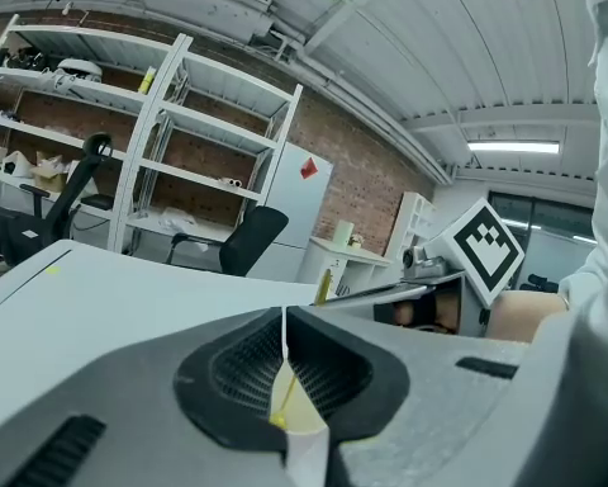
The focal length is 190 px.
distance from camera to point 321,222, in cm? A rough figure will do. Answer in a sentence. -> Point 321,222 sits 262 centimeters from the camera.
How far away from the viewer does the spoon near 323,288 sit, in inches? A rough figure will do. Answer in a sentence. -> In this image, the depth of the spoon near 323,288 is roughly 7 inches.
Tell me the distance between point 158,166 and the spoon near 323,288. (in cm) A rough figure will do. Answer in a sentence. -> The distance separating point 158,166 and the spoon near 323,288 is roughly 143 centimeters.
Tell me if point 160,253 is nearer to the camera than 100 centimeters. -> no
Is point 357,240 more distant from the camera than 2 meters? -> yes
